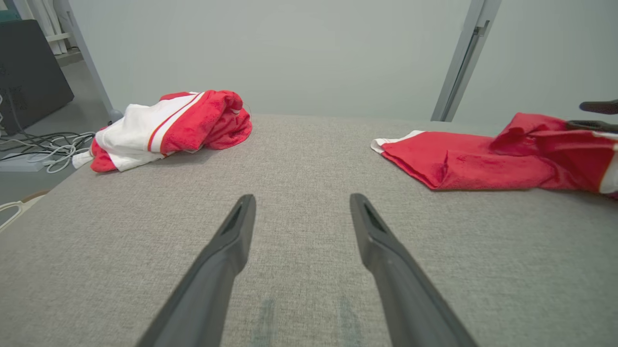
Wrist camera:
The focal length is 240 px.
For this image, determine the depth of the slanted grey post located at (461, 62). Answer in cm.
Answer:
Looks like 58.3cm.
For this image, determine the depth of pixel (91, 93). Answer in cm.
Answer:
Looks like 151.7cm.
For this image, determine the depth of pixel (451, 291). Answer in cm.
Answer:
Looks like 15.2cm.
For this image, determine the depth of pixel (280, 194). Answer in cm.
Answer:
Looks like 22.2cm.
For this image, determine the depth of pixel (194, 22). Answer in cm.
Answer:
Looks like 56.5cm.
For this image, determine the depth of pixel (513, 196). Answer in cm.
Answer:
Looks like 22.2cm.
